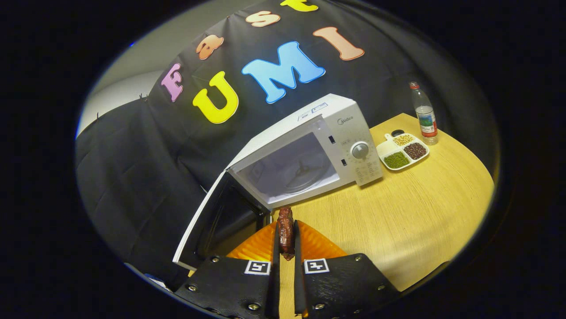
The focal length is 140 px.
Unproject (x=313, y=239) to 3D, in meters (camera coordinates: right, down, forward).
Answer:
(0.021, 0.068, 0.100)

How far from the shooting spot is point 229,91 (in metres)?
0.635

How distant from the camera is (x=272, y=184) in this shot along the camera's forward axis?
0.455 metres

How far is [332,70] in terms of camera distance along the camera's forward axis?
0.510m

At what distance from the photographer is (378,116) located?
1.839 ft

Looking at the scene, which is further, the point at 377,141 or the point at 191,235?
the point at 377,141

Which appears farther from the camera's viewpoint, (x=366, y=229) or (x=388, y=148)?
(x=388, y=148)

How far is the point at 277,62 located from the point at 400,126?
2.093 ft

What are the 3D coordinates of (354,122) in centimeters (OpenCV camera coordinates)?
(12.6, -9.0, 23.9)

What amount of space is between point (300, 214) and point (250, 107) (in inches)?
24.52

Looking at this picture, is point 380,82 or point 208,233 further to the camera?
point 380,82

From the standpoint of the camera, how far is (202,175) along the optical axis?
915mm

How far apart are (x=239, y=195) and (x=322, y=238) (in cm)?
31.0

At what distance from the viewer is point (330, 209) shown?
340 mm

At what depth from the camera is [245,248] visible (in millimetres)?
85

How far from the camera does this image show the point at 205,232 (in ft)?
0.634

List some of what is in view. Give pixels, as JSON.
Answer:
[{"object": "microwave", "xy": [310, 150]}, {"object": "table", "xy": [420, 212]}]

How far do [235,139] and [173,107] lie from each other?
59.2 centimetres
